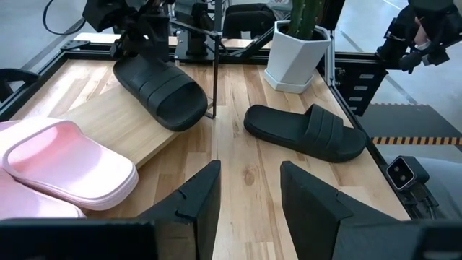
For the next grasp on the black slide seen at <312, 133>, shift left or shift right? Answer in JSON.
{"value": "right"}

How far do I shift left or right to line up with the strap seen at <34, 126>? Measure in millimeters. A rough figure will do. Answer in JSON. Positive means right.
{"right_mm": -286}

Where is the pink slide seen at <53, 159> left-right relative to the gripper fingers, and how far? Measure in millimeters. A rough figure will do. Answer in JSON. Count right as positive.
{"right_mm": -254}

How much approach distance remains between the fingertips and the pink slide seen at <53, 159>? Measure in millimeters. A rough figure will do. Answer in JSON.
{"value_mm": 186}

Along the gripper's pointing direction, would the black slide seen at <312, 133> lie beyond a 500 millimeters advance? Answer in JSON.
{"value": false}

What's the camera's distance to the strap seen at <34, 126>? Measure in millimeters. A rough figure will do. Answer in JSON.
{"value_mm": 321}

